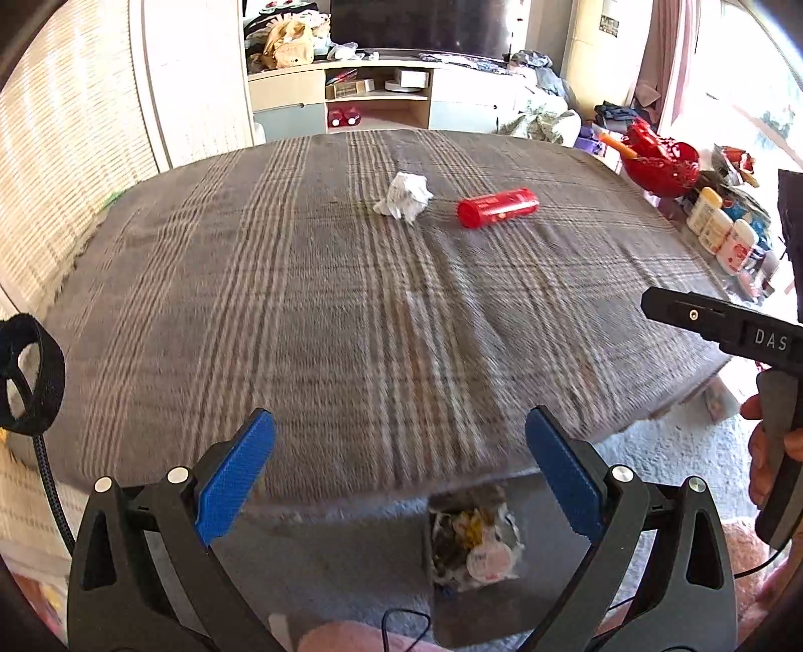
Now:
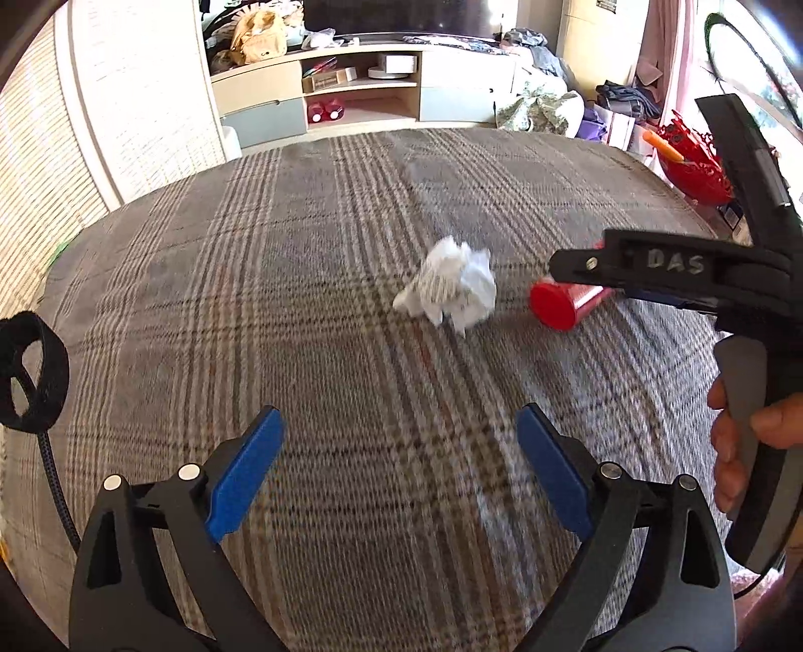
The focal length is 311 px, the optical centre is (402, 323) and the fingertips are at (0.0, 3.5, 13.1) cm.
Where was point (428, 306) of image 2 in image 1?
[390, 204]
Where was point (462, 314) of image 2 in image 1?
[408, 209]
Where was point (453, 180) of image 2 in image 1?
[427, 160]
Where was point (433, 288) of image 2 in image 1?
[392, 194]
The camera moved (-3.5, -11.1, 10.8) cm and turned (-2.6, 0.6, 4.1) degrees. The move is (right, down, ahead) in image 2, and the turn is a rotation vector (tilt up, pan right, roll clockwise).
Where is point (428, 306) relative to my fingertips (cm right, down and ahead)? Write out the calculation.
Match in image 1: (390, 204)
Lens distortion: too large to triangulate
Depth ≈ 15.8 cm
Right of the camera = (x − centre x) × depth ÷ focal length = (428 − 402) × 15.8 ÷ 311 = 1.3 cm
Down from the camera = (y − centre y) × depth ÷ focal length = (306 − 323) × 15.8 ÷ 311 = -0.9 cm
From the fingertips = (right, down, depth) − fingertips = (1.3, -0.9, 15.8) − (0.0, 3.5, 13.1) = (1.3, -4.4, 2.7) cm
Between the fingers? no
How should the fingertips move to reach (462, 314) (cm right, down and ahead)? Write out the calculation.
Match in image 1: (408, 209)
Lens distortion: too large to triangulate
Depth ≈ 15.5 cm
Right of the camera = (x − centre x) × depth ÷ focal length = (462 − 402) × 15.5 ÷ 311 = 3.0 cm
Down from the camera = (y − centre y) × depth ÷ focal length = (314 − 323) × 15.5 ÷ 311 = -0.4 cm
From the fingertips = (right, down, depth) − fingertips = (3.0, -0.4, 15.5) − (0.0, 3.5, 13.1) = (3.0, -3.9, 2.4) cm
Between the fingers? no
